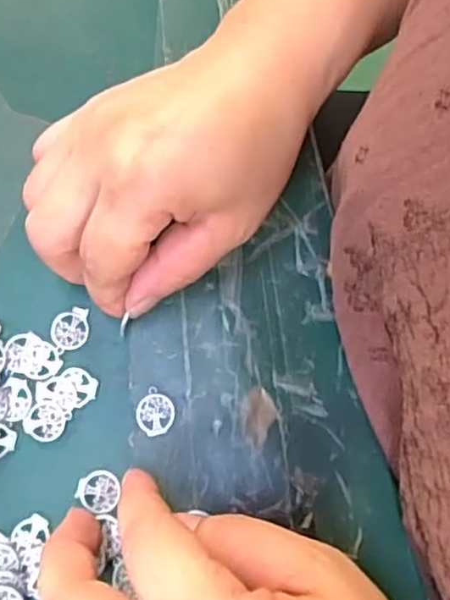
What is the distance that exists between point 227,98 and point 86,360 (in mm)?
121

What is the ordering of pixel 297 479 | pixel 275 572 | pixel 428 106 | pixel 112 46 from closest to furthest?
pixel 428 106, pixel 275 572, pixel 297 479, pixel 112 46

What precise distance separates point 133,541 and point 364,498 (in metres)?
0.10

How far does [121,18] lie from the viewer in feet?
0.97

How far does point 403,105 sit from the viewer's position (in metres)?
0.19

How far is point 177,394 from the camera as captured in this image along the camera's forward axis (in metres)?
0.26

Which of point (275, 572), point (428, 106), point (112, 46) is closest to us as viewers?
point (428, 106)

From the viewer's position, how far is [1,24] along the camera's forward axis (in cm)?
29.1

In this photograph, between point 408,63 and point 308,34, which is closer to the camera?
point 408,63

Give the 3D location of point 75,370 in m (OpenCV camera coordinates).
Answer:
(-0.060, 0.027, 0.260)

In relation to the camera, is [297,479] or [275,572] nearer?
[275,572]

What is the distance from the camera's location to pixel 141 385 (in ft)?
0.86

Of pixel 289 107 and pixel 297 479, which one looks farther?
pixel 297 479

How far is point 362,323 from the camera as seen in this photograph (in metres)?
0.24

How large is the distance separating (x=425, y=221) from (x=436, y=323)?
0.03 m

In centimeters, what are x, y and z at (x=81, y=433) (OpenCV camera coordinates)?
(-5.6, 5.0, 25.7)

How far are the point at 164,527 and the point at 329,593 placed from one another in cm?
5.0

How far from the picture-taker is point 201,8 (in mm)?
295

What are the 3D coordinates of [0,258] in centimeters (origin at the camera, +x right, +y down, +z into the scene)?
(-9.6, -1.8, 26.8)

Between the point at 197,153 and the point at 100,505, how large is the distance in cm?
13.8

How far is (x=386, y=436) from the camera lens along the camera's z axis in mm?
254

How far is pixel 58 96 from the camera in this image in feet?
0.93

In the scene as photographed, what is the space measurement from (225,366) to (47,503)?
0.278 ft
